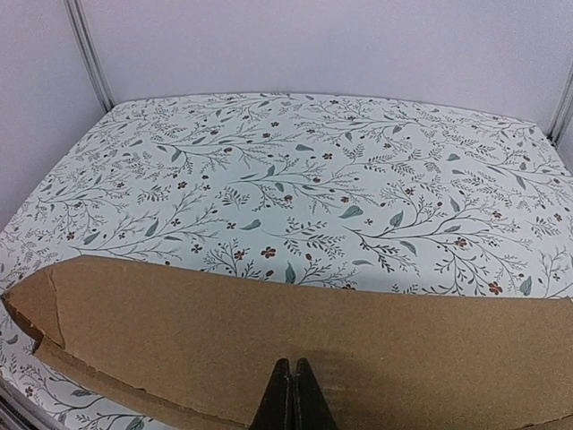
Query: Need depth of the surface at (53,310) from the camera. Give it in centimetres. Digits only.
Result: 10.7
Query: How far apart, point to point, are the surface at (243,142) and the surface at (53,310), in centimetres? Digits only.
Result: 45.4
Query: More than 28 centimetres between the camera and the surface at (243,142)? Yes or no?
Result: yes
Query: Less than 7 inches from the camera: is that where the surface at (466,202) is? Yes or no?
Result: no
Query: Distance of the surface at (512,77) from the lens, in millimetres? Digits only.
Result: 488
